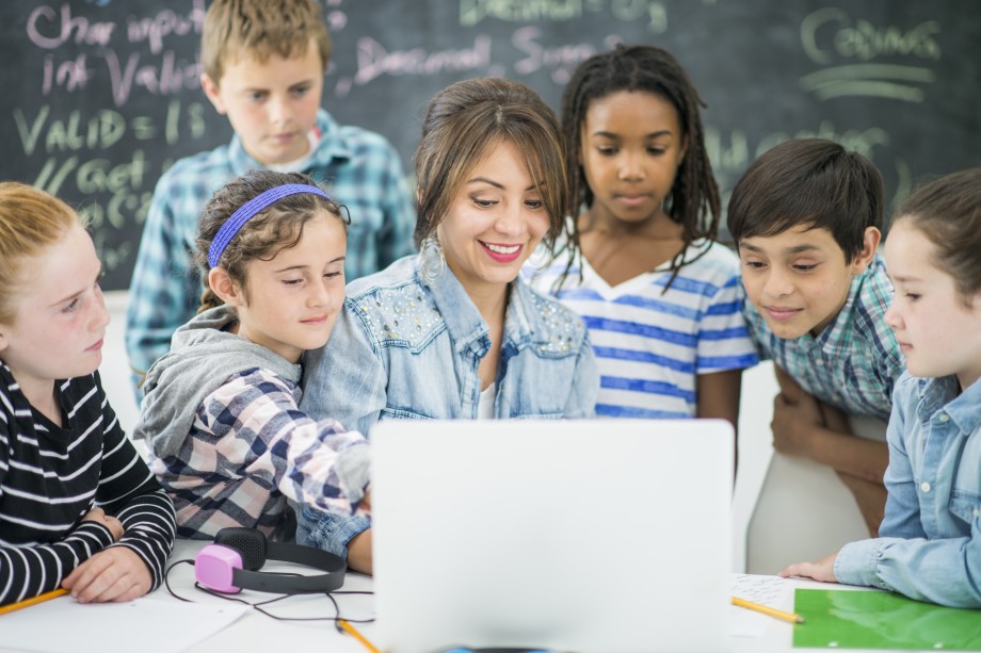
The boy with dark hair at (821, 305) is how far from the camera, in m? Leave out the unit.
1.92
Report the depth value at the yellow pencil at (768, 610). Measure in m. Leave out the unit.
1.51
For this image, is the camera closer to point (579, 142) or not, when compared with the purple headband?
No.
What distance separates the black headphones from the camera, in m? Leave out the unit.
1.61
